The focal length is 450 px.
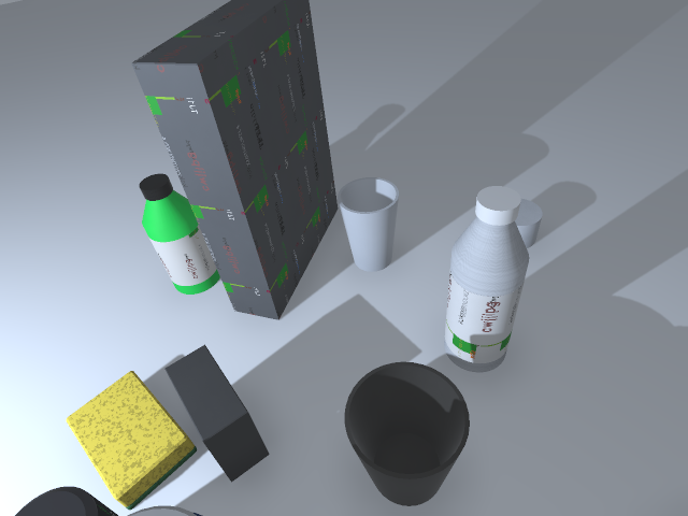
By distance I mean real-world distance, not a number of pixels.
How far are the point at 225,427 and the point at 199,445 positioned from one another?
93mm

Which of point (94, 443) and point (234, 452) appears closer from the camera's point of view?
point (234, 452)

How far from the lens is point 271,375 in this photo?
44.7 cm

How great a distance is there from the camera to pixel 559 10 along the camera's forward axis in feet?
3.685

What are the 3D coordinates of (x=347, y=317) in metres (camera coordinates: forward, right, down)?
(0.490, 0.004, 0.064)

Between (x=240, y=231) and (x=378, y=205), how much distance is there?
0.592 feet

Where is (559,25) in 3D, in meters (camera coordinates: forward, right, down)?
(1.050, 0.498, -0.537)

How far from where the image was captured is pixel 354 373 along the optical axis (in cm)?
44.0

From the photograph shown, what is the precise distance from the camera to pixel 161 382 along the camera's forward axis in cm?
45.5

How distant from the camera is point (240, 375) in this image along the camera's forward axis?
0.451m

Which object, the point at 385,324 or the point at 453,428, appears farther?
the point at 385,324

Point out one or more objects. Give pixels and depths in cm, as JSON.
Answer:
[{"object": "sponge", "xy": [130, 439], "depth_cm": 38.4}, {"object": "box", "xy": [217, 413], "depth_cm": 34.0}, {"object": "bottle", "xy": [486, 283], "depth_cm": 34.5}, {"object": "cup", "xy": [406, 429], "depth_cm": 38.5}]

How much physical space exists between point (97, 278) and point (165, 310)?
0.123 metres

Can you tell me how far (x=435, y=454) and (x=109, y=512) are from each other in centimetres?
23.8

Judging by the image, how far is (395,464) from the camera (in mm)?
370

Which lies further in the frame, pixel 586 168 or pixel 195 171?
pixel 586 168

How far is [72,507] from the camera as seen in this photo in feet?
0.800

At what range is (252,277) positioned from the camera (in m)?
0.458
